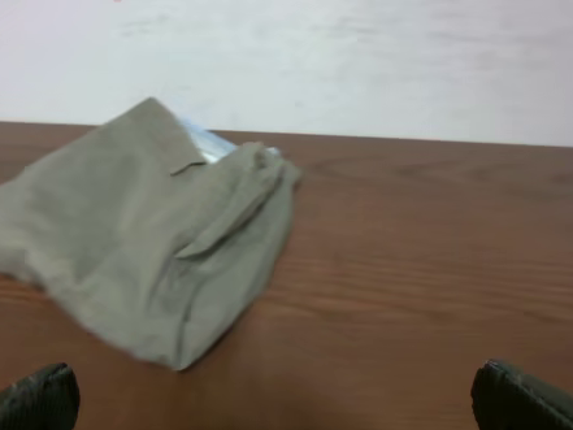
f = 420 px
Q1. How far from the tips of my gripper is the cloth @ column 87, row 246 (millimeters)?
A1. 270 millimeters

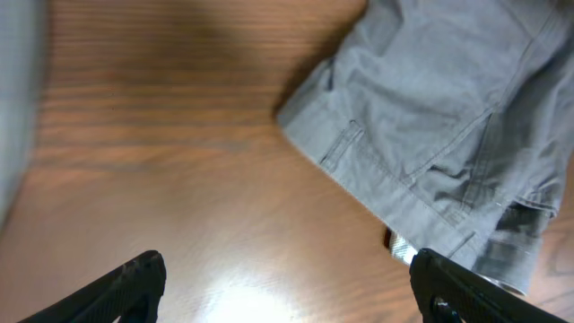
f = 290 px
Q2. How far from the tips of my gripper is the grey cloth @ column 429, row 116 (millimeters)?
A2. 253 millimeters

